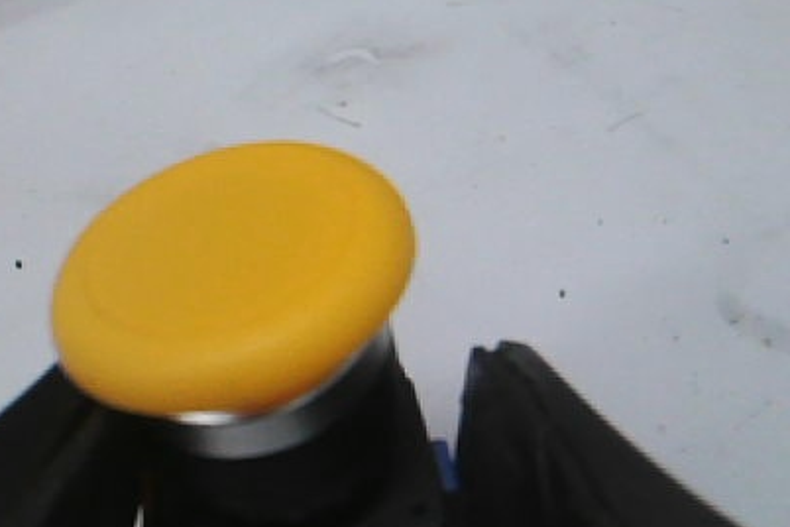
**How wide do my fingers need to spread to hold the yellow cap?
[1] 1.5 cm
[2] 2.3 cm
[3] 3.6 cm**
[3]

